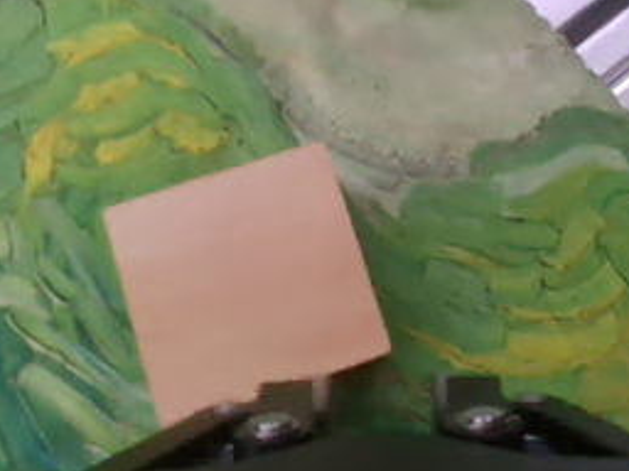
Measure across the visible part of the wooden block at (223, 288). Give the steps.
Physical size ~ 5.9 cm
Edges: (132, 317), (357, 247)
Apparent size = sqrt((357 - 132)**2 + (317 - 247)**2) = 236 px
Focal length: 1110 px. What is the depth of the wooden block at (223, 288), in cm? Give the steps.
Depth = focal length * physical size / apparent size = 1110 * 5.9 / 236 = 27.8 cm
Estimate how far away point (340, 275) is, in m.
0.28
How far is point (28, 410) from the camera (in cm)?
32.7
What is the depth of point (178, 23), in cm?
35.4
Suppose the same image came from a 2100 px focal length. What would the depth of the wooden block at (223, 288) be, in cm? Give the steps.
Depth = focal length * physical size / apparent size = 2100 * 5.9 / 236 = 52.5 cm
